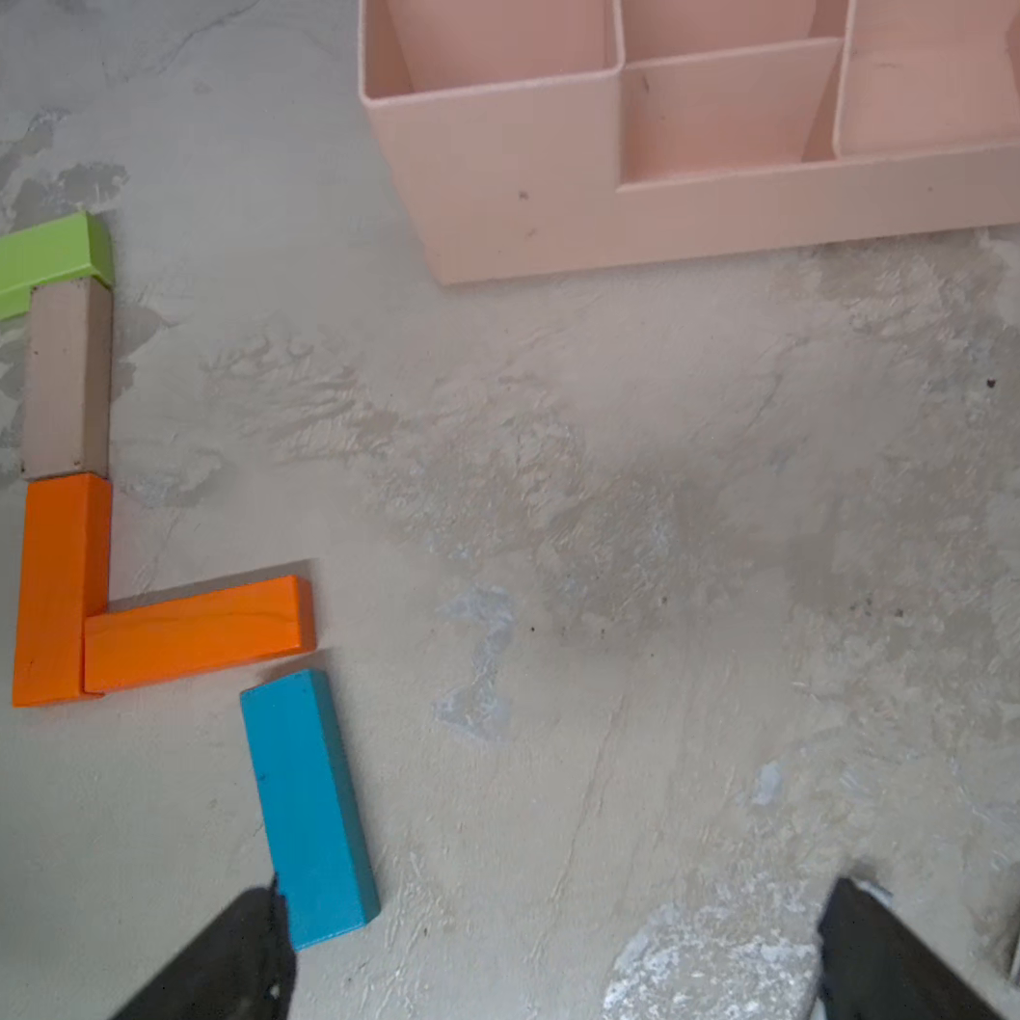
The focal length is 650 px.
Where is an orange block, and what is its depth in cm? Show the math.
Position in the image: (66, 503)
Edge pixels: (55, 702), (71, 475)
Apparent size = sqrt((71 - 55)^2 + (702 - 475)^2) = 228 px
True size ≈ 9.0 cm
Depth = focal length * true size / apparent size = 650 * 9.0 / 228 = 25.7 cm
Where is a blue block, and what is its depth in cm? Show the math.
Position in the image: (297, 753)
Edge pixels: (264, 818), (354, 797)
Apparent size = sqrt((354 - 264)^2 + (818 - 797)^2) = 92 px
True size ≈ 3.3 cm
Depth = focal length * true size / apparent size = 650 * 3.3 / 92 = 23.3 cm
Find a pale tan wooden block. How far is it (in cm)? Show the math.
Position in the image: (72, 307)
Edge pixels: (63, 475), (71, 281)
Apparent size = sqrt((71 - 63)^2 + (475 - 281)^2) = 194 px
True size ≈ 9.0 cm
Depth = focal length * true size / apparent size = 650 * 9.0 / 194 = 30.2 cm
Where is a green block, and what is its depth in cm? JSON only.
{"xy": [59, 251], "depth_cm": 30.4}
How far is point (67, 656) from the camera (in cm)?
26.2
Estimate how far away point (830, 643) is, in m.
0.250
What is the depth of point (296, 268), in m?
0.309
